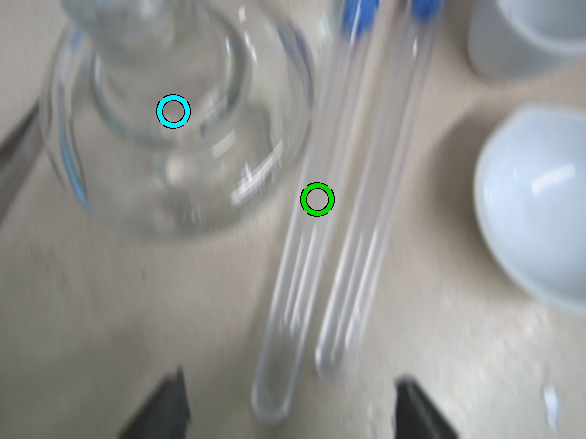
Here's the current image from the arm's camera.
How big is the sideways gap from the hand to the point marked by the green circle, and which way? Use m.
right 0.012 m
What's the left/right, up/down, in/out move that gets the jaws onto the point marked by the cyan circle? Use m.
left 0.026 m, then up 0.062 m, then forward 0.027 m
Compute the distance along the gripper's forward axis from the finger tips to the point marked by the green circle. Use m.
0.069 m
